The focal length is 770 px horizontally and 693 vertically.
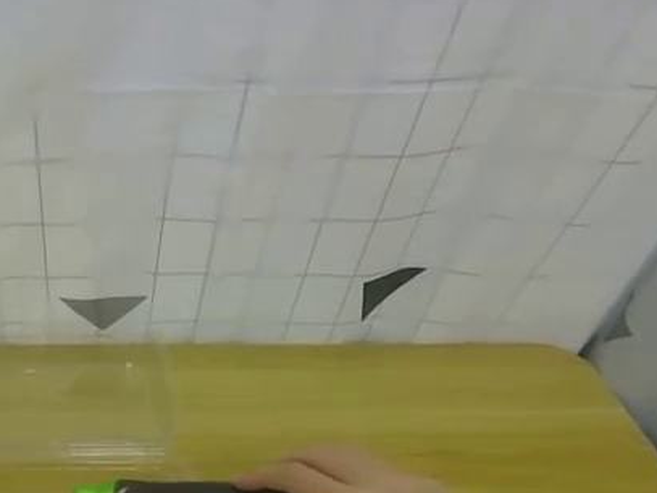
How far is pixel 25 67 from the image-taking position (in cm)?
49.4

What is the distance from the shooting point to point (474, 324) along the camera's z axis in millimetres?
803

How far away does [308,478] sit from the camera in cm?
39.5

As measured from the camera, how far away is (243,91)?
0.562 m

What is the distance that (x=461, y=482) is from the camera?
26.84 inches

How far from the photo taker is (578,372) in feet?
2.762

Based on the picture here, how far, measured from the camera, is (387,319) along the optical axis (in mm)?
782

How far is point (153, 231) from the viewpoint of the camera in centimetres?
63.4
